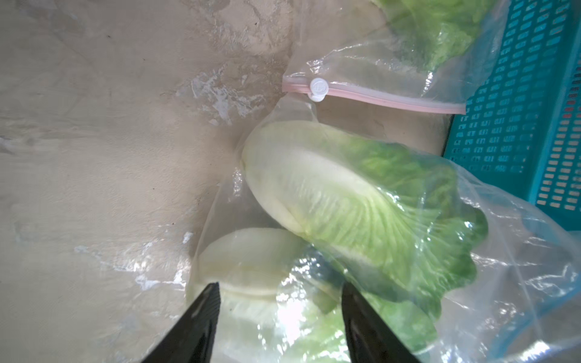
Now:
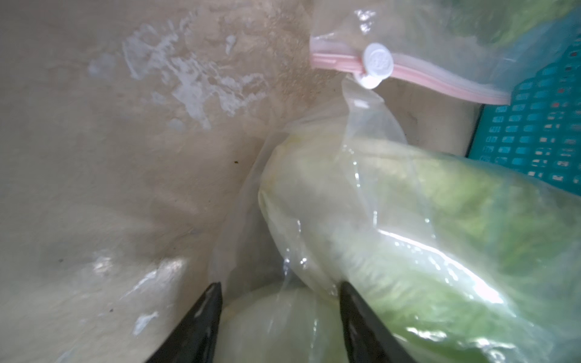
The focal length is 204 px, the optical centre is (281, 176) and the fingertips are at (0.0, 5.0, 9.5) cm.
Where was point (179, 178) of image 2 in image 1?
[213, 151]
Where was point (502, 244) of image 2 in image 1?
[389, 177]
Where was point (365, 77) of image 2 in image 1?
[313, 96]
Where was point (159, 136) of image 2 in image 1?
[204, 127]
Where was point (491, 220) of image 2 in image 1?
[378, 163]
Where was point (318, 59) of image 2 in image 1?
[286, 86]
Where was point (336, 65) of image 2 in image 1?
[296, 89]
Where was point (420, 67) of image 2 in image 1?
[354, 89]
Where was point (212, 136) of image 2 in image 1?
[232, 128]
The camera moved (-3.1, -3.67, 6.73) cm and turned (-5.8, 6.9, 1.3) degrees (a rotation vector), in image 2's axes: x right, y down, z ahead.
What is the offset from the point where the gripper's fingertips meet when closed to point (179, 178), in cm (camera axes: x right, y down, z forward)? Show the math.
Same point in image 1: (213, 151)
Lens distortion: small
Without the rotation = (213, 151) rotated by (5.8, -6.9, -1.3) degrees = (182, 130)
Disparity in y = 130 - 178 = -48 px
Pixels from centre = 130 - 176 = -46 px
Depth = (focal length * move down - pixels from centre * move ahead) / disparity = (204 * (-3.67) - (-46) * 6.73) / (-48) = (-748.68 - (-309.58)) / (-48) = -439.1 / (-48) = 9.1 cm
Right of the camera = (x - centre x) * depth / focal length = (179 - 281) * 9.1 / 204 = -4.5 cm
Down from the camera = (y - centre y) * depth / focal length = (178 - 176) * 9.1 / 204 = 0.1 cm
Offset = (right, down, depth) - fingertips = (-4.5, 0.1, 9.1) - (0.0, 5.0, 9.5) = (-4.5, -4.9, -0.4) cm
Would the fingertips close on that exact spot? no
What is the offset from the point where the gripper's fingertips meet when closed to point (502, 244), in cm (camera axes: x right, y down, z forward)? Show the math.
Same point in image 1: (389, 177)
Lens distortion: small
Without the rotation = (389, 177) rotated by (5.8, -6.9, -1.3) degrees = (360, 155)
Disparity in x = 360 - 502 = -142 px
Pixels from centre = 360 - 281 = 79 px
Depth = (focal length * move right - pixels from centre * move ahead) / disparity = (204 * (-3.1) - 79 * 6.73) / (-142) = (-632.4 - 531.67) / (-142) = -1164.07 / (-142) = 8.2 cm
Right of the camera = (x - centre x) * depth / focal length = (502 - 281) * 8.2 / 204 = 8.9 cm
Down from the camera = (y - centre y) * depth / focal length = (244 - 176) * 8.2 / 204 = 2.7 cm
Offset = (right, down, depth) - fingertips = (8.9, 2.7, 8.2) - (0.0, 5.0, 9.5) = (8.9, -2.3, -1.3) cm
Would the fingertips close on that exact spot? no
